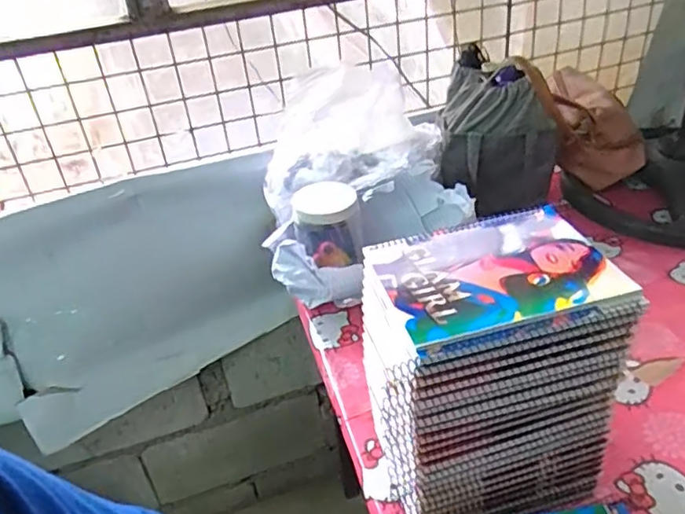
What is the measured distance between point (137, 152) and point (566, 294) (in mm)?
761

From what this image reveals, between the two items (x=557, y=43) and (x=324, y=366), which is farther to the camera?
(x=557, y=43)

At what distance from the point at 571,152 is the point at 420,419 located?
0.713m

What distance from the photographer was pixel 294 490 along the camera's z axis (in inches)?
55.62

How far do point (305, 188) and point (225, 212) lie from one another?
234 mm

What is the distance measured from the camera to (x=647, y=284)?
88.0 centimetres

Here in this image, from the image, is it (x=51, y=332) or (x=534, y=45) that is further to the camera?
(x=534, y=45)

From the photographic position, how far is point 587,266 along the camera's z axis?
20.42 inches

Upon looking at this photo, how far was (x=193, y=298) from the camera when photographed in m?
1.128

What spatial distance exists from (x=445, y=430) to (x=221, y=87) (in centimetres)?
70.0

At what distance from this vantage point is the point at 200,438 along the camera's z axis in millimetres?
1270

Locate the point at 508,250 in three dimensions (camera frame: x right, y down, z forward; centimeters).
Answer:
(15.3, -0.6, 54.6)

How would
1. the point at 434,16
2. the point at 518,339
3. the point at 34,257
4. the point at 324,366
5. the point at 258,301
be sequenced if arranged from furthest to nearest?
1. the point at 258,301
2. the point at 434,16
3. the point at 34,257
4. the point at 324,366
5. the point at 518,339

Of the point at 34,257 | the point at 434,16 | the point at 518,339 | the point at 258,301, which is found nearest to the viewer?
the point at 518,339

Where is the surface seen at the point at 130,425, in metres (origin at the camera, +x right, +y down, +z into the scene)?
(-0.412, 0.327, 1.149)

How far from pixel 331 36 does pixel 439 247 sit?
0.589 metres

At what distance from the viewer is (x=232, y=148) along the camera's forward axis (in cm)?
104.7

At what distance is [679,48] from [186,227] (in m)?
1.063

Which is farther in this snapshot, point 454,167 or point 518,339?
point 454,167

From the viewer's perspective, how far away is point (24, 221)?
93.9cm

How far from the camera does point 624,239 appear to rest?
967 mm

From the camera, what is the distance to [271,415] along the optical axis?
1301 mm

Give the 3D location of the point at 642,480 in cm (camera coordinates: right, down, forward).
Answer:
(31.5, 23.5, 62.1)
